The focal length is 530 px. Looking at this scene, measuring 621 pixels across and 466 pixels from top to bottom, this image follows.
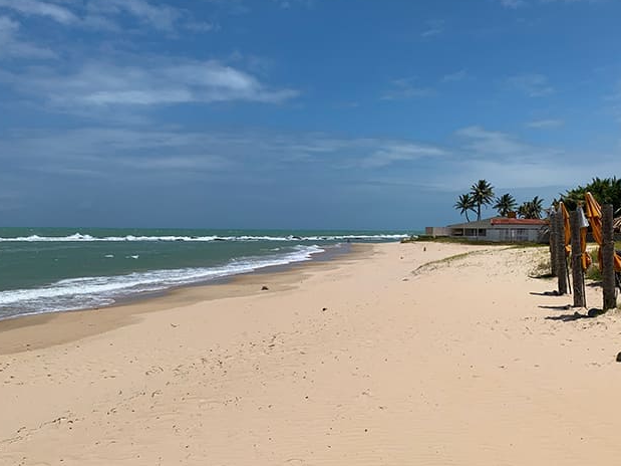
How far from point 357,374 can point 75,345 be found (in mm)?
7355

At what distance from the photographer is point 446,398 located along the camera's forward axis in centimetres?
686

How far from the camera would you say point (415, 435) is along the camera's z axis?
18.8ft

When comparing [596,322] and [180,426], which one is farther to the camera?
[596,322]

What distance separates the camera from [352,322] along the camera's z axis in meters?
13.0

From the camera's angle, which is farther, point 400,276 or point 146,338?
point 400,276

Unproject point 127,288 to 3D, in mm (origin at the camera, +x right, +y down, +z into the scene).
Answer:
(-8699, 2666, 24756)

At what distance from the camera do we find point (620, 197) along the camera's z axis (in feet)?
166

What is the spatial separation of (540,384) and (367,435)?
2927 mm

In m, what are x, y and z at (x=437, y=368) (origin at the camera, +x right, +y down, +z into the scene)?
(2.00, 2.13, 8.29)

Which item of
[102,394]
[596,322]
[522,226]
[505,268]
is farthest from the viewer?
[522,226]

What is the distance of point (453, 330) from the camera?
36.5 feet

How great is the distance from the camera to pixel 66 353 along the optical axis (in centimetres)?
1126

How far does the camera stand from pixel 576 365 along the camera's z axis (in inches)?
320

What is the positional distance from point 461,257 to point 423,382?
25182mm

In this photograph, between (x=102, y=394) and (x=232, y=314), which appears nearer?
(x=102, y=394)

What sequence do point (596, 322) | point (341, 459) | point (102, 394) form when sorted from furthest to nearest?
point (596, 322), point (102, 394), point (341, 459)

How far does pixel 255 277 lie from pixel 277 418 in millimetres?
23776

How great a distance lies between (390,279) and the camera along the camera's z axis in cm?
2569

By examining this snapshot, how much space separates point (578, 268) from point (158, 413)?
1068 centimetres

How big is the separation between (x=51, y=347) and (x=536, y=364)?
1026cm

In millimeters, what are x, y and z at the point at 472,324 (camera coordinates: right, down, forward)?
(3571, 2044, 11745)

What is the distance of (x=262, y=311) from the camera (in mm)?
16118
